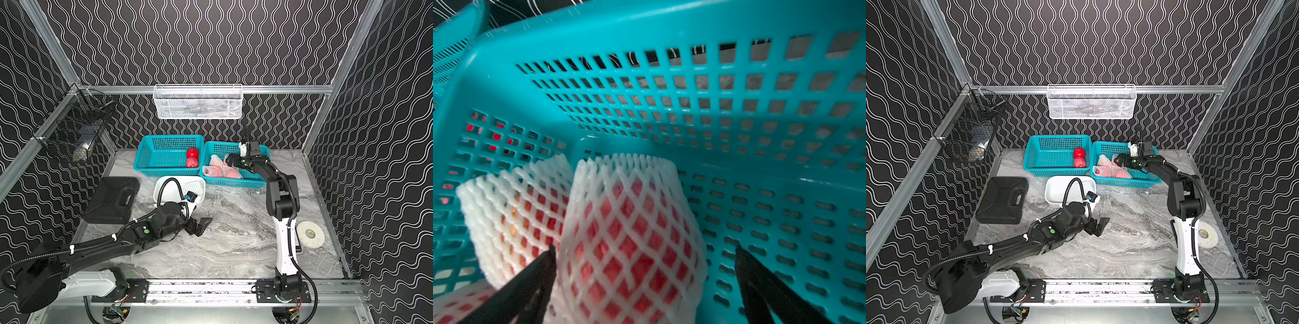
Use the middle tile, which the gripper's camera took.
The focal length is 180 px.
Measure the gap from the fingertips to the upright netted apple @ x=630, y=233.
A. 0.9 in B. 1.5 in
A
